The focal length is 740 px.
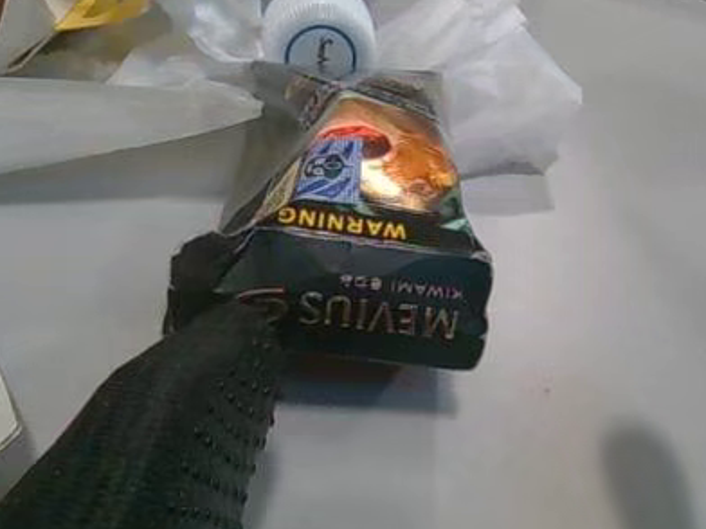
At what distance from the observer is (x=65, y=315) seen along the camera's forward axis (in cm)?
16.0

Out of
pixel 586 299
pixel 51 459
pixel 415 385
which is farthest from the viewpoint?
pixel 586 299

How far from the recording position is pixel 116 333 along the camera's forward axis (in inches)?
6.18

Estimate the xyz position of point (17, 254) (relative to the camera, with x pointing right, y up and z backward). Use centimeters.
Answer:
(-7.3, 0.2, -17.2)

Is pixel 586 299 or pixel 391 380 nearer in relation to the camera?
pixel 391 380

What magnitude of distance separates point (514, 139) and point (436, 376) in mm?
77

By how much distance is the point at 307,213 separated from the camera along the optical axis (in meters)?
0.128

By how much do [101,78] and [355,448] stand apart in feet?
0.382

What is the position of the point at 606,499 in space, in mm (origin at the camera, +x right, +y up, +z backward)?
(48, -45, -134)

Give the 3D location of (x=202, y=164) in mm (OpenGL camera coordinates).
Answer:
(-37, 25, -193)

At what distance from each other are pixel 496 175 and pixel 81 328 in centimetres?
11.0

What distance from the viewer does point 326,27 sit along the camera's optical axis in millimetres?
190

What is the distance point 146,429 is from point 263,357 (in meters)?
0.031

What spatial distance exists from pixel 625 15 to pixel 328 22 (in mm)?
149

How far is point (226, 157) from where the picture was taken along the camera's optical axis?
195 mm

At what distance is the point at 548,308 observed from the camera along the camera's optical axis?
0.167 m

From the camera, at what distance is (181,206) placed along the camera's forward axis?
7.27 inches

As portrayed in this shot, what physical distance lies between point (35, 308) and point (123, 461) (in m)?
0.108

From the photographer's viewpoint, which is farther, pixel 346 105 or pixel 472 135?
pixel 472 135

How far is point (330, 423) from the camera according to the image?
5.55 inches

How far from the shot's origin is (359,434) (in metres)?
0.140

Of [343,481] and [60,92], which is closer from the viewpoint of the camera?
[343,481]

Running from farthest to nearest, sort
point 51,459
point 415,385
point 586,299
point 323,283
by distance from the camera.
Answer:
point 586,299 → point 415,385 → point 323,283 → point 51,459
